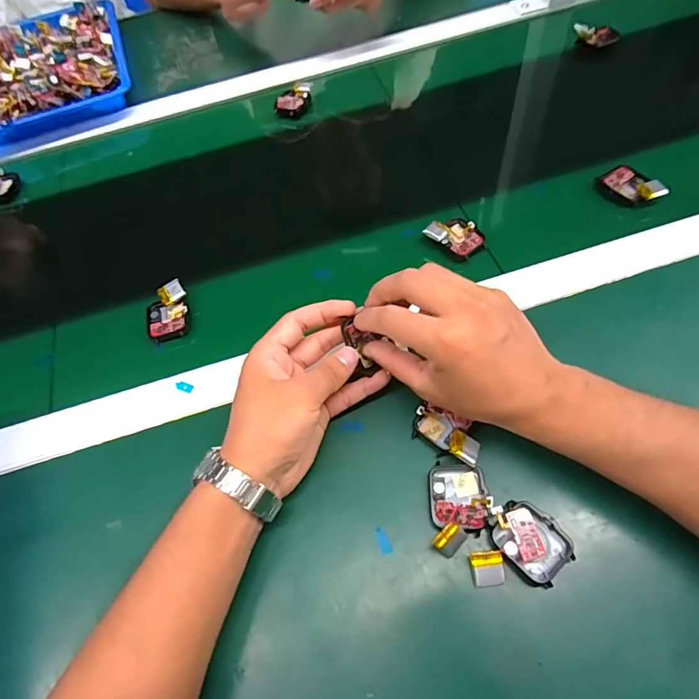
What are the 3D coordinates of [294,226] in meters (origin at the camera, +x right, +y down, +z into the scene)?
(-0.139, -0.311, 1.174)

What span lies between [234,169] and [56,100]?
1.752 feet

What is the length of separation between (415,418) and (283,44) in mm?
822

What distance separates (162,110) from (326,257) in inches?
16.58

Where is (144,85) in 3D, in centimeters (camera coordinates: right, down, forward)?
(-27.6, -35.5, 63.2)

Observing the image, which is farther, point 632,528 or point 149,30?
point 149,30

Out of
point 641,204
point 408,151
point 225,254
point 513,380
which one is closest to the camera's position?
point 513,380

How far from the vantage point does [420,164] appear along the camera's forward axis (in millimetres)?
2570

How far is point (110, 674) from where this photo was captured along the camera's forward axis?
8.49 inches

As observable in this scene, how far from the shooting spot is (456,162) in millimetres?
2487

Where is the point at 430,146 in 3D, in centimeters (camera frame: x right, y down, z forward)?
(44.9, -109.7, 249.3)

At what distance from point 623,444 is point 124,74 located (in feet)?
2.274

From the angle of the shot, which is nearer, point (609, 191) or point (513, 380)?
point (513, 380)

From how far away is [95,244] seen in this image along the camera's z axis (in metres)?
1.127

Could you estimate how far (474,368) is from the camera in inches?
10.11

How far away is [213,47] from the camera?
0.671 meters

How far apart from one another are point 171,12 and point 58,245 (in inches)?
24.84

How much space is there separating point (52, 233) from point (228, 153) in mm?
454

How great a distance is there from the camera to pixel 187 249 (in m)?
1.203

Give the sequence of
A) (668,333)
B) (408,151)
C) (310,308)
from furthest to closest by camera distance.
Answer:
(408,151)
(668,333)
(310,308)

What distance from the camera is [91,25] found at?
2.260 feet

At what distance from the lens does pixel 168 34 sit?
698 mm

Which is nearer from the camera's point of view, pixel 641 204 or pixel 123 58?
pixel 641 204
